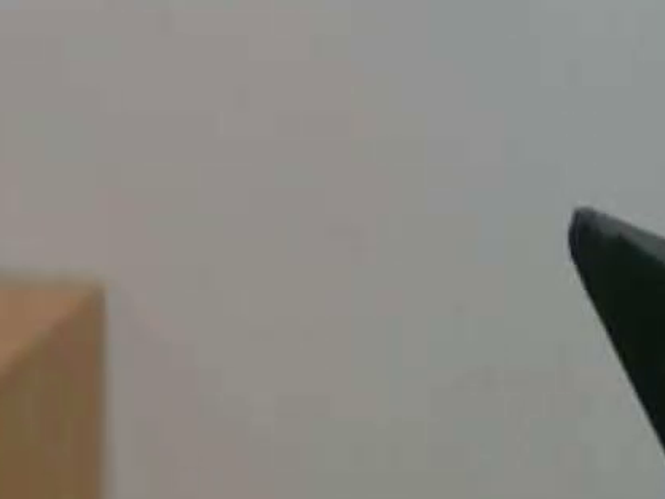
closer to viewer the spot at pixel (x=498, y=123) vs the spot at pixel (x=37, y=464): the spot at pixel (x=37, y=464)
farther item, the spot at pixel (x=67, y=361) vs the spot at pixel (x=284, y=67): the spot at pixel (x=284, y=67)
range to the spot at pixel (x=306, y=152): 30.4 in
